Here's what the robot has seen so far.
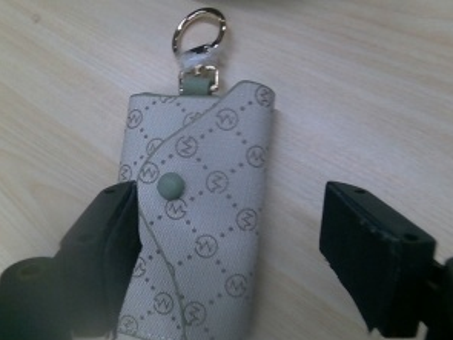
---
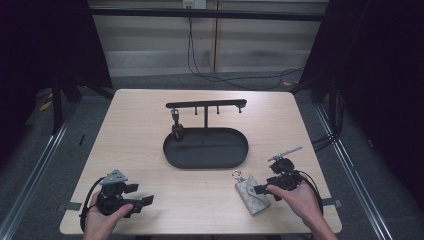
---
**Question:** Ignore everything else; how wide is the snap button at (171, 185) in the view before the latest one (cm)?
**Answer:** 1 cm

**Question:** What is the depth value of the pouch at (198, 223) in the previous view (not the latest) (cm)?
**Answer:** 12 cm

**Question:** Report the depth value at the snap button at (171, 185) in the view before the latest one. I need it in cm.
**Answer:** 13 cm

